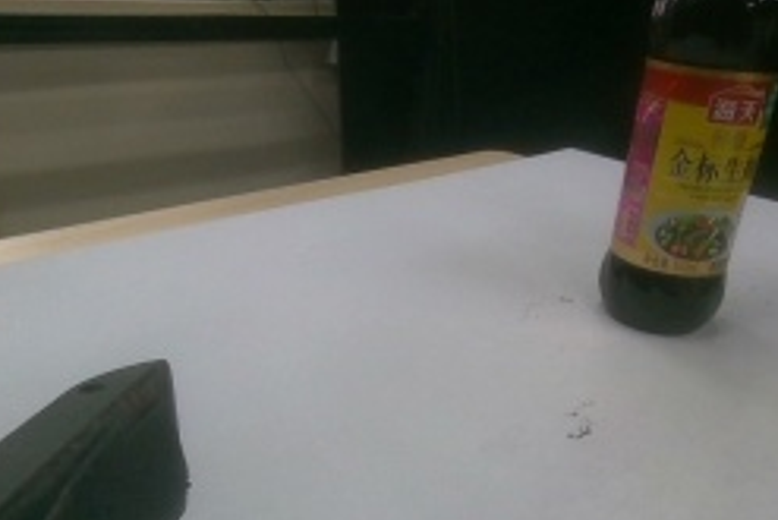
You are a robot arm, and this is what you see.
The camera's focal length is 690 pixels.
> Measure the width of the label @ (707, 108) from the image. (Unit: centimetres) Roughly is fine. Digits only.
6
